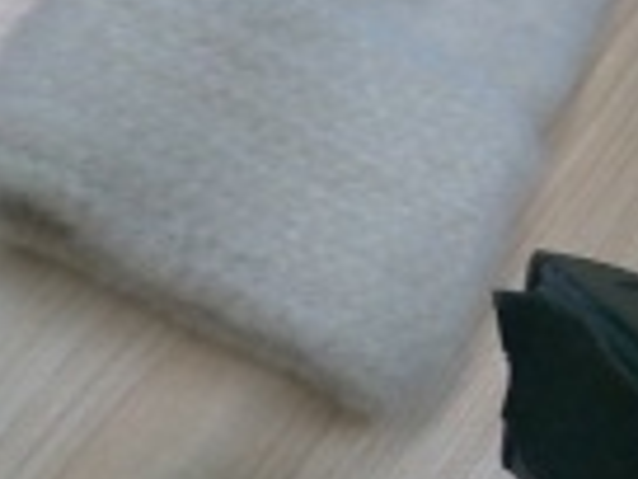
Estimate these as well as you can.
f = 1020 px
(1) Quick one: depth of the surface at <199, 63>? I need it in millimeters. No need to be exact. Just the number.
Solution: 143
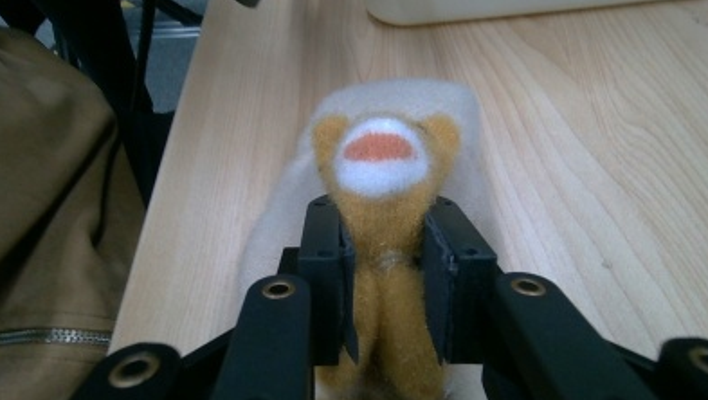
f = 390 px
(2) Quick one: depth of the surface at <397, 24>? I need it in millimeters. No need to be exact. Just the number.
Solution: 283
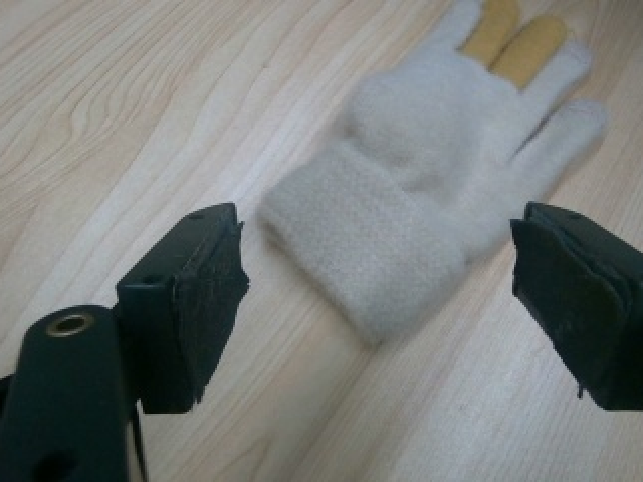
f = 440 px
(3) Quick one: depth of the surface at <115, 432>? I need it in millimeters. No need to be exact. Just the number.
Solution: 52
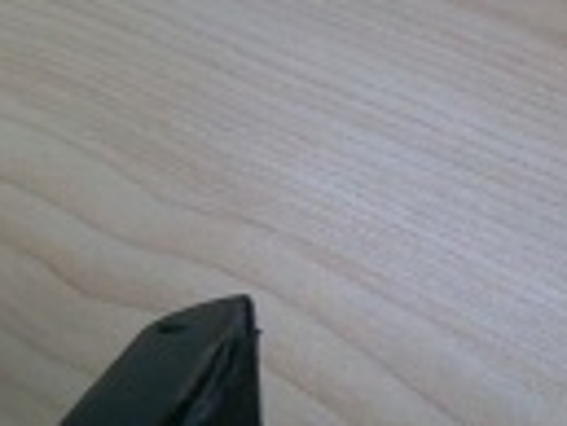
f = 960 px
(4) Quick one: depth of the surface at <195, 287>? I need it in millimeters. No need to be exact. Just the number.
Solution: 212
